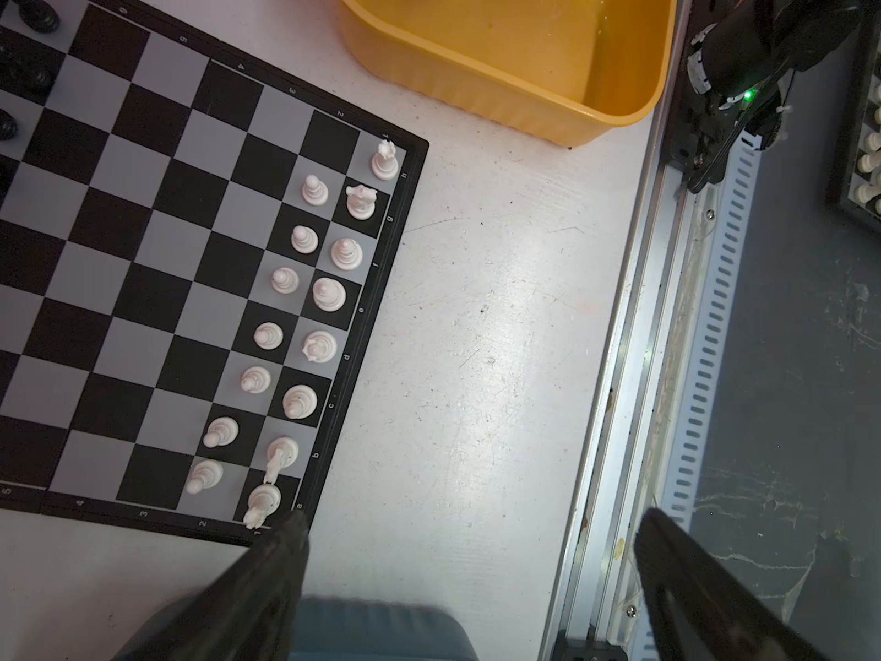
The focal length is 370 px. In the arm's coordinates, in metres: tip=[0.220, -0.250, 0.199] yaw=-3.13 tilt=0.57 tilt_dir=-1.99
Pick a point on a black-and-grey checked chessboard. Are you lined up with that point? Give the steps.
Black-and-grey checked chessboard: pixel (116, 260)
Spot straight below the gripper: (398, 408)
Offset right in the image ≈ -0.165 m
Offset up in the image ≈ 0.092 m
Image right, in the arm's axes = (cos(yaw), sin(yaw)) = (cos(-3.13), sin(-3.13)) = (-1.000, -0.012)
Image up, in the arm's axes = (-sin(yaw), cos(yaw)) = (0.012, -1.000)
Move = offset right · image right + offset up · image up = -0.165 · (-1.000, -0.012) + 0.092 · (0.012, -1.000) = (0.166, -0.090) m
Target = tip + move = (0.220, -0.250) + (0.166, -0.090) = (0.386, -0.340) m
Distance to move = √(0.166² + (-0.090)²) = 0.189 m
Lined up (within 0.02 m)? 0.189 ≥ 0.02, so no
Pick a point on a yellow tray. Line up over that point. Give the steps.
Yellow tray: pixel (556, 67)
Spot straight below the gripper: (398, 408)
Offset right in the image ≈ 0.131 m
Offset up in the image ≈ 0.265 m
Image right, in the arm's axes = (cos(yaw), sin(yaw)) = (cos(-3.13), sin(-3.13)) = (-1.000, -0.012)
Image up, in the arm's axes = (-sin(yaw), cos(yaw)) = (0.012, -1.000)
Move = offset right · image right + offset up · image up = 0.131 · (-1.000, -0.012) + 0.265 · (0.012, -1.000) = (-0.128, -0.267) m
Target = tip + move = (0.220, -0.250) + (-0.128, -0.267) = (0.092, -0.517) m
Distance to move = √((-0.128)² + (-0.267)²) = 0.296 m
Lined up before moving (within 0.02 m)? 0.296 ≥ 0.02, so no
